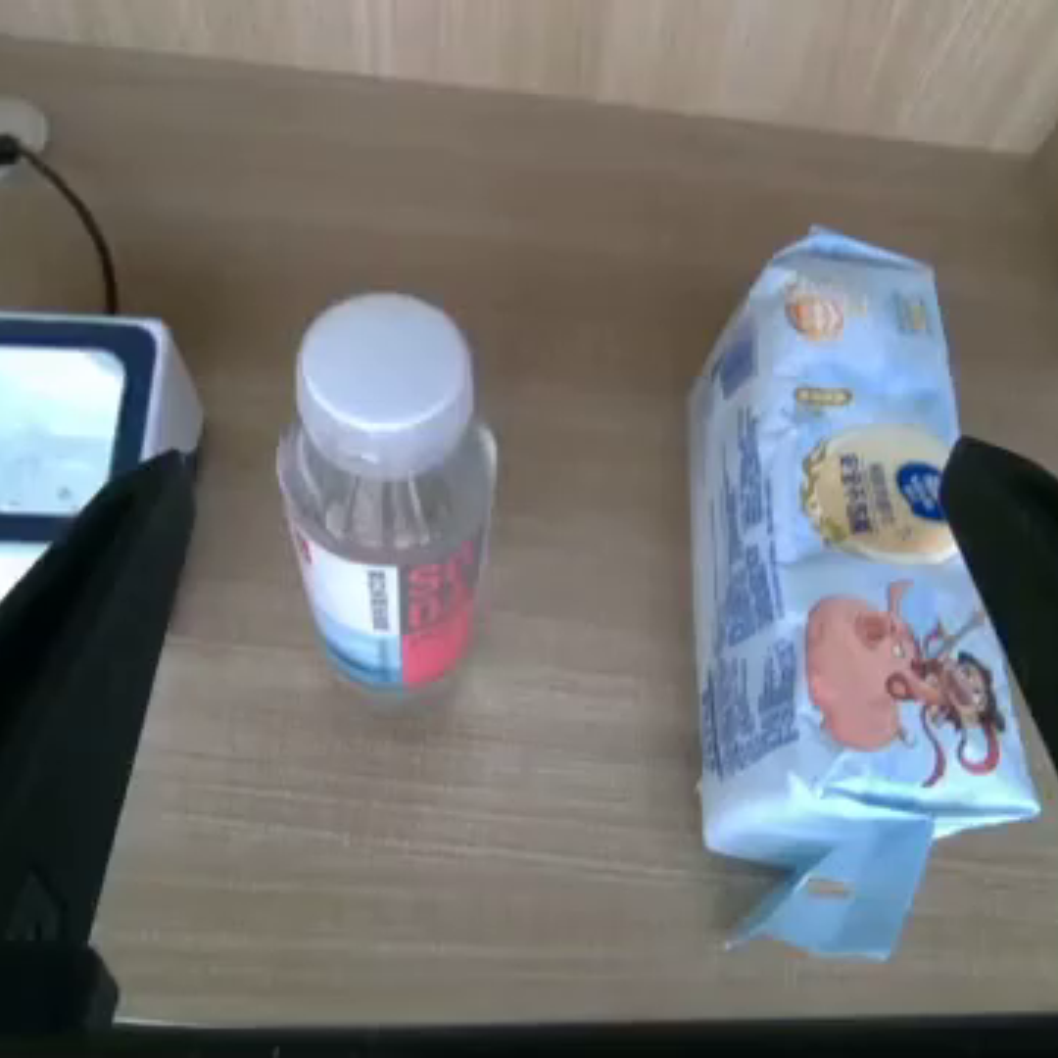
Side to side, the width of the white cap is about 3.9 centimetres.
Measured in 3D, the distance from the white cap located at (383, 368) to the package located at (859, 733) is 17.9 centimetres.
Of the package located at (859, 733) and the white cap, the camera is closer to the white cap.
